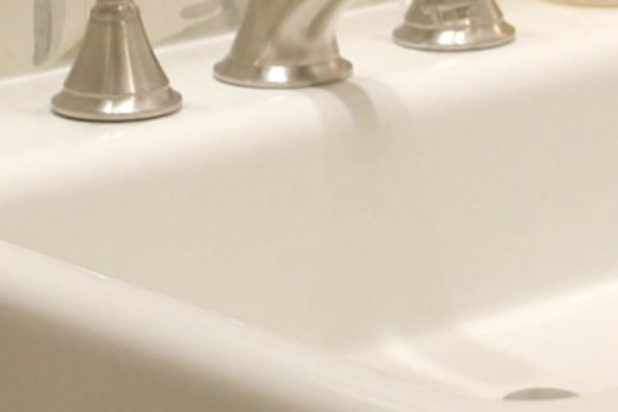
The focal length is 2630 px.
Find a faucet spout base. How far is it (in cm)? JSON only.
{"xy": [282, 73], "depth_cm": 112.6}
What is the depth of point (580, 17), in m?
1.252
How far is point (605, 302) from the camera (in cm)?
120.1
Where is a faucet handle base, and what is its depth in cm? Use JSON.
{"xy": [117, 106], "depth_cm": 107.7}
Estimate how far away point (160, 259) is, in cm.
105.1
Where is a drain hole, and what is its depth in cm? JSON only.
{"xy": [541, 394], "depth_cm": 110.8}
